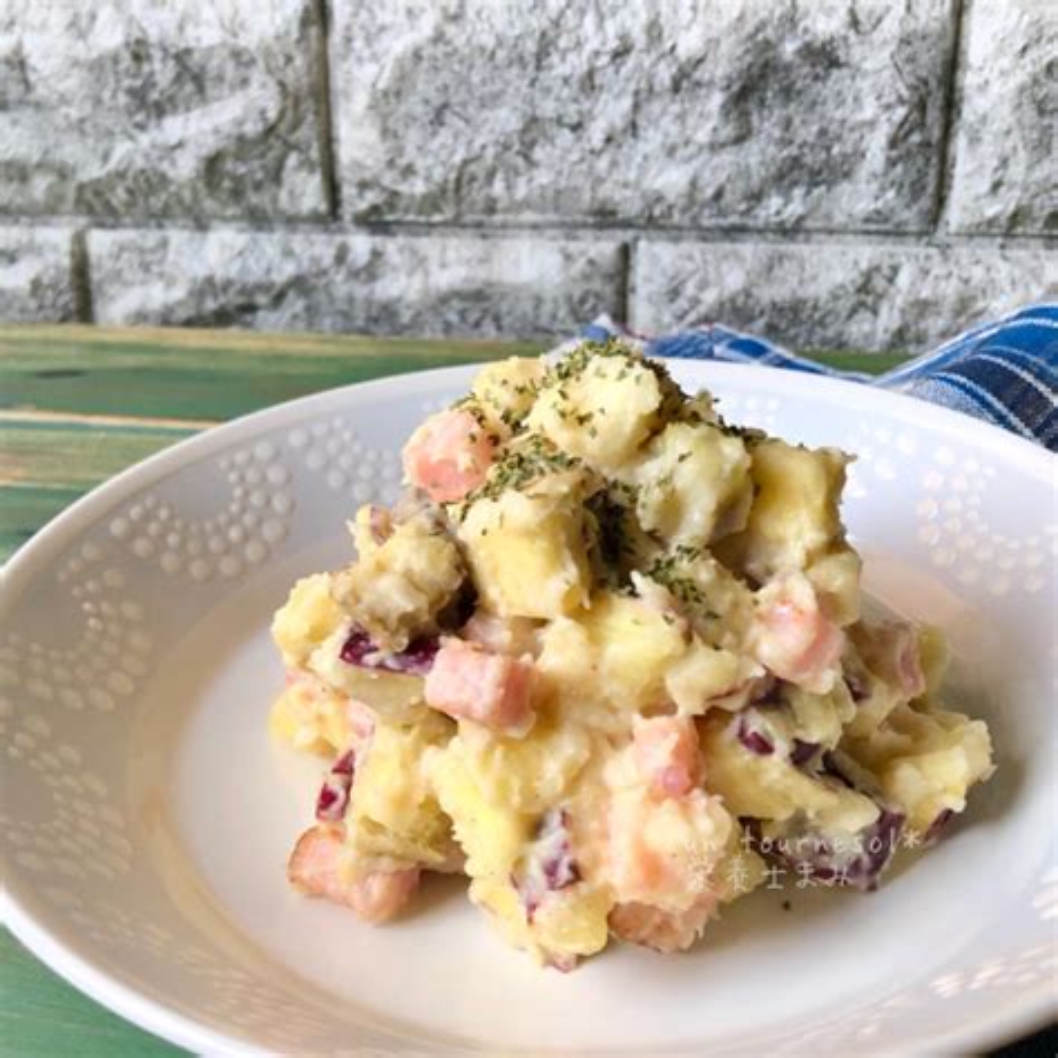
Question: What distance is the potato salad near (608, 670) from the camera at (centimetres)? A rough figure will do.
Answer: 35 cm, roughly.

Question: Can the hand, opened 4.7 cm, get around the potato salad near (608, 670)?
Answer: no

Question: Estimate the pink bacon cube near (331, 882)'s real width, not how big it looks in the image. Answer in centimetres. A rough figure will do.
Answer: About 1 cm across.

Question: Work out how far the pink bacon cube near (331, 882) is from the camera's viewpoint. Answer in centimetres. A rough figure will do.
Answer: Maybe 36 cm.

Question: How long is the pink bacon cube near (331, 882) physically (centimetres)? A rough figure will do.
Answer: Best guess, 2 cm.

